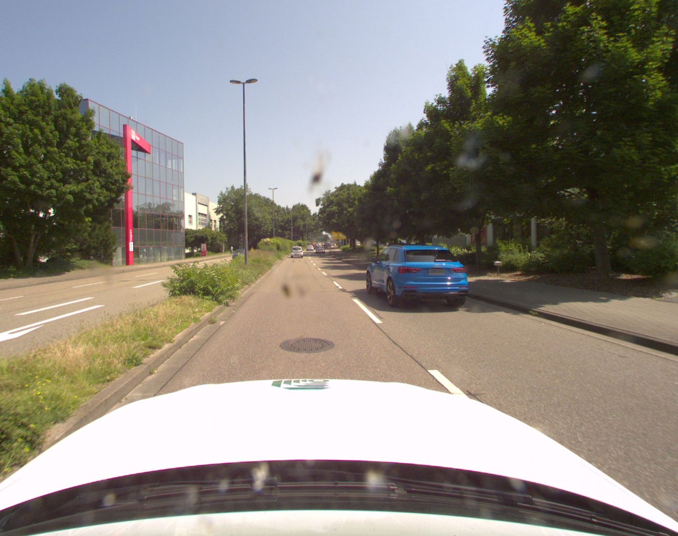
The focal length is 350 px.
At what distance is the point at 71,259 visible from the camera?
29.2m

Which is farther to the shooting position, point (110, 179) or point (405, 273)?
point (110, 179)

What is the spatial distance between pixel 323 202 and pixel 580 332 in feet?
173

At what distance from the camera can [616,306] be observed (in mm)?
8573

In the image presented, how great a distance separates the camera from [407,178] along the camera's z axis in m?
19.7

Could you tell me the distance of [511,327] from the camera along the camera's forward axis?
282 inches

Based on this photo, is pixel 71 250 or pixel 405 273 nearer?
pixel 405 273

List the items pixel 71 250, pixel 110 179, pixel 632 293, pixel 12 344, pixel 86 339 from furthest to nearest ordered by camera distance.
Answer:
pixel 71 250
pixel 110 179
pixel 632 293
pixel 12 344
pixel 86 339

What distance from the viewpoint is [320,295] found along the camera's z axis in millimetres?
11459

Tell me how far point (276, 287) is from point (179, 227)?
43.6 m

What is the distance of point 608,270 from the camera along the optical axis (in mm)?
12505

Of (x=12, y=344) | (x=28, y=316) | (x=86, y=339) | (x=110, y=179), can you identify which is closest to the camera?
(x=86, y=339)

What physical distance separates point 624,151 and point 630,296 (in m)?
3.53

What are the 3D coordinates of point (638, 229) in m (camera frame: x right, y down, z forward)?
(10.37, -1.40, 13.81)

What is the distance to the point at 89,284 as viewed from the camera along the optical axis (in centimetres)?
1645

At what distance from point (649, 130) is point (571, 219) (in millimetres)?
2988

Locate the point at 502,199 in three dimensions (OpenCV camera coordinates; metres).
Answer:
(5.12, -2.21, 11.97)

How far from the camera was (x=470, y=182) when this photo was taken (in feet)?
40.0

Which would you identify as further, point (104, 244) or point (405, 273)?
point (104, 244)

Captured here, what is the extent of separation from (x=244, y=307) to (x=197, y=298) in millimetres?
1266

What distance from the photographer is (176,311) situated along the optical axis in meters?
6.45

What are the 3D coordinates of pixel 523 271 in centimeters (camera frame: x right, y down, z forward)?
(735, 11, 1547)

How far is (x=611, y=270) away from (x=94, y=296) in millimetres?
18326
